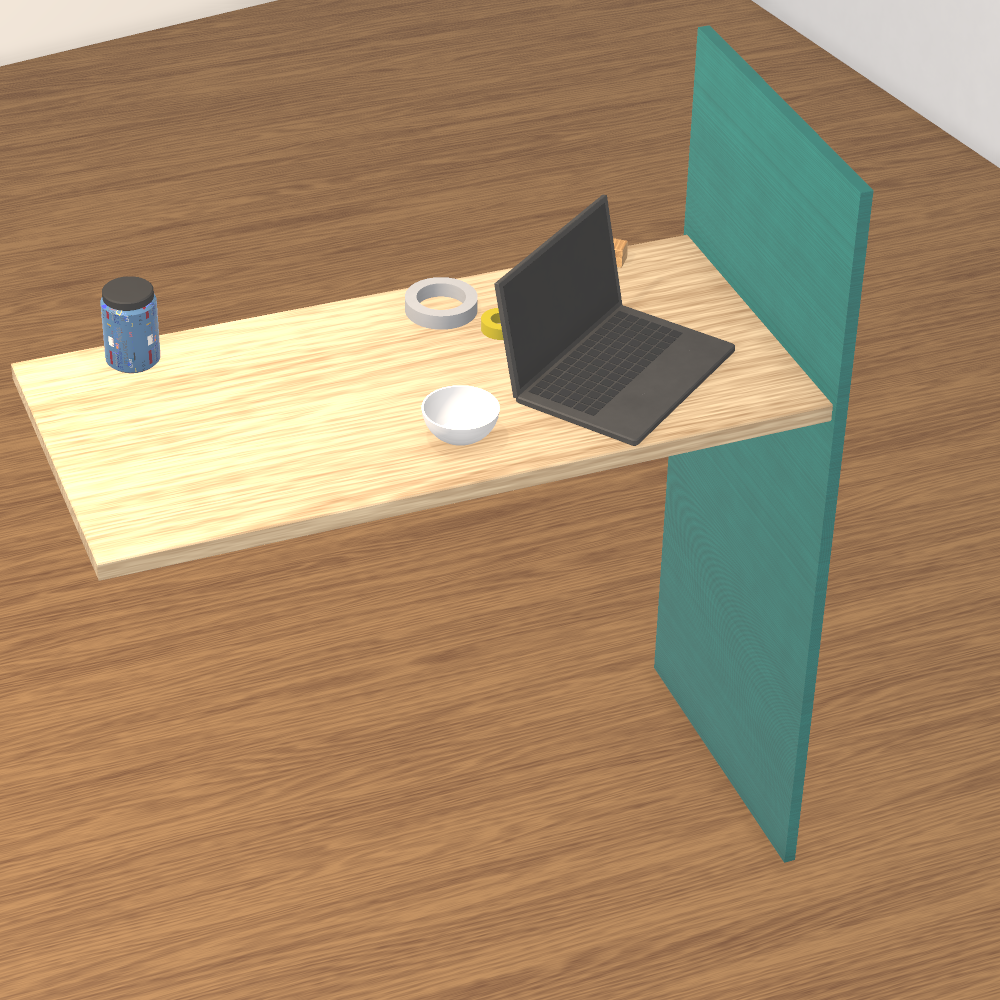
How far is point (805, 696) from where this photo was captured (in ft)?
13.638

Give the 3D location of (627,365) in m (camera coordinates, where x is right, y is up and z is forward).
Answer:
(0.189, 0.200, 3.881)

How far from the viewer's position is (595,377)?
3.854 meters

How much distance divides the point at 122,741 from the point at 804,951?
1249 mm

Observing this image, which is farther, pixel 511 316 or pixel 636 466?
pixel 636 466

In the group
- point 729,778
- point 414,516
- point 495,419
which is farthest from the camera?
point 414,516

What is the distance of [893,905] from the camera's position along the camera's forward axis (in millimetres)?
4299

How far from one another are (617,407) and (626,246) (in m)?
0.428

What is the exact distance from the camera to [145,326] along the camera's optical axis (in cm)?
382.1

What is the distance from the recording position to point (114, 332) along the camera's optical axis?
3.821 metres

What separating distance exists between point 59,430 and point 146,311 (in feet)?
0.719

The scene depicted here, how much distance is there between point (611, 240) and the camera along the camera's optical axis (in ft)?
12.991

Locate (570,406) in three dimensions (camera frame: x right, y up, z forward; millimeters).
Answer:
(102, 136, 3793)

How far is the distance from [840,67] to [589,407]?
313.9 centimetres

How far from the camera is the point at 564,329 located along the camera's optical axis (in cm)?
388.8

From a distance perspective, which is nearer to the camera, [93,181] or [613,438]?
[613,438]

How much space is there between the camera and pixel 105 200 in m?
6.084
